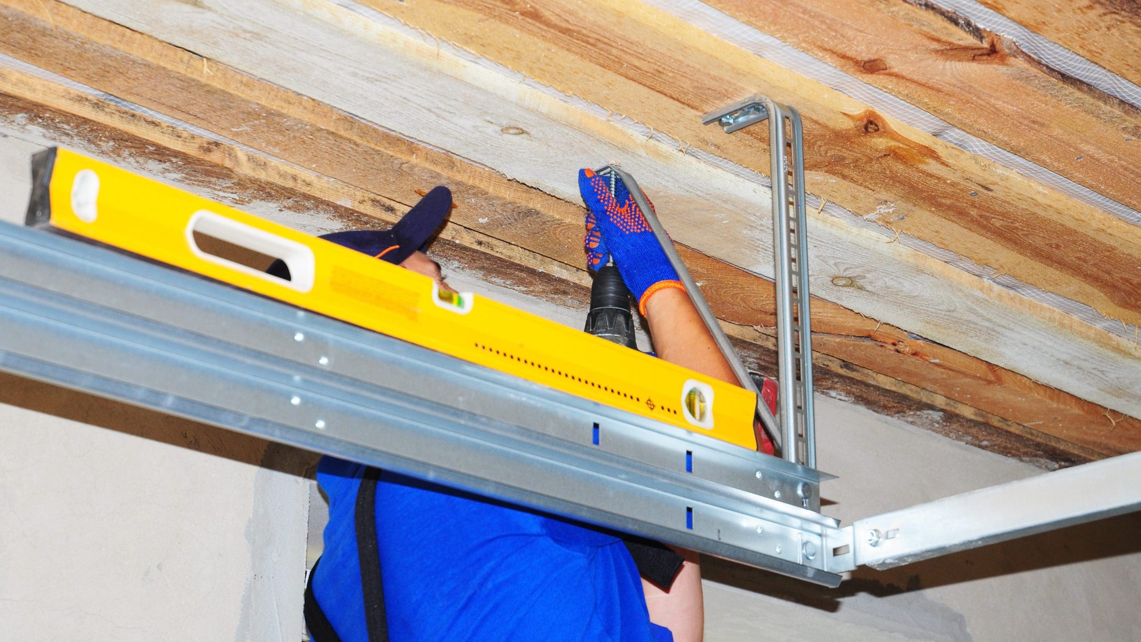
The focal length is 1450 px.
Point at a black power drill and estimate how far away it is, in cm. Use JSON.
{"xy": [610, 309], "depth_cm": 164.4}
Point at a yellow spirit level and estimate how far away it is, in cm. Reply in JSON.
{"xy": [375, 297], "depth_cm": 124.8}
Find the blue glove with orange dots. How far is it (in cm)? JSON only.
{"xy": [623, 238], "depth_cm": 164.8}
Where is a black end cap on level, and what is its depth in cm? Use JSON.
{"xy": [41, 189], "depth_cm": 112.4}
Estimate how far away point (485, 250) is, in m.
1.806
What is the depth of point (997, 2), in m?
1.387
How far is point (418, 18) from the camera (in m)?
1.440
